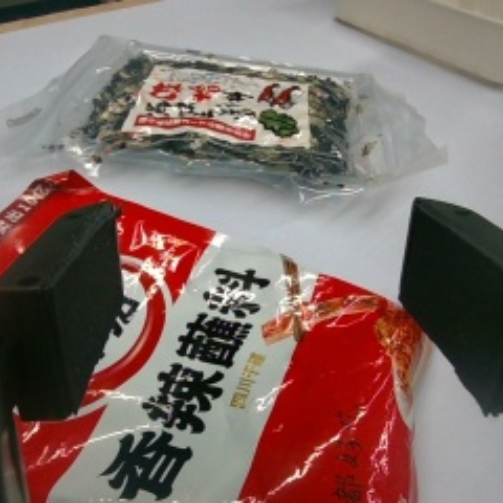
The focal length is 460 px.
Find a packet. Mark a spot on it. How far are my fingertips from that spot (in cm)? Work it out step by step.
Where the fingertips would meet: pixel (254, 232), depth ≈ 10.8 cm
Packet: pixel (189, 110), depth ≈ 30.4 cm
Forward = object depth - fingertip depth = 30.4 - 10.8 = 19.6 cm
Right of the fingertips ≈ -3.5 cm
Down from the fingertips ≈ -9.0 cm
Total distance = √(forward² + right² + down²) = √(19.6² + (-3.5)² + (-9.0)²) = 21.8 cm
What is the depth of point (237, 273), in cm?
21.7
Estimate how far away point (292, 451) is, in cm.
14.8
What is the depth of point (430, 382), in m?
0.19
